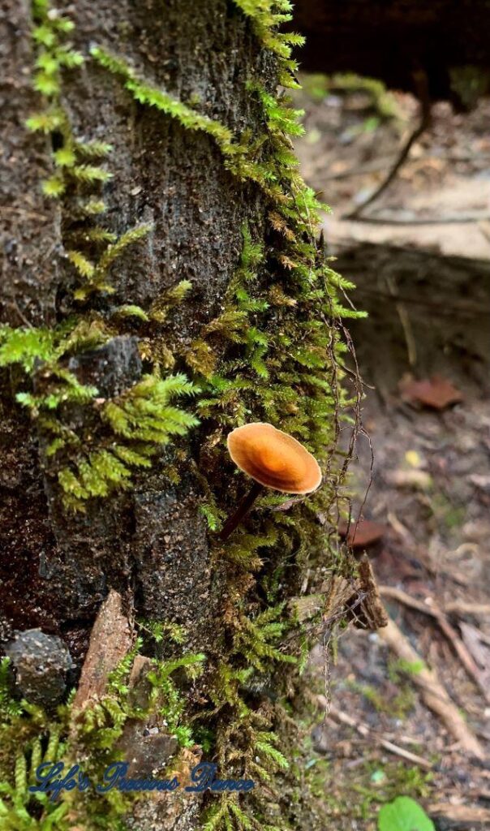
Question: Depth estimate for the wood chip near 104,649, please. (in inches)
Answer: Roughly 9.5 inches

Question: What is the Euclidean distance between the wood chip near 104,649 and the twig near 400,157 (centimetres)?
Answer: Roughly 49.6 centimetres

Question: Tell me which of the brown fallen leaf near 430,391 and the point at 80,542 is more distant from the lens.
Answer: The brown fallen leaf near 430,391

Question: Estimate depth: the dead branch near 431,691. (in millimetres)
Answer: Roughly 408 millimetres

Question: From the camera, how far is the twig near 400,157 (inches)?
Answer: Roughly 25.1 inches

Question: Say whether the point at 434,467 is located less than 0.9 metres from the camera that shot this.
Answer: Yes

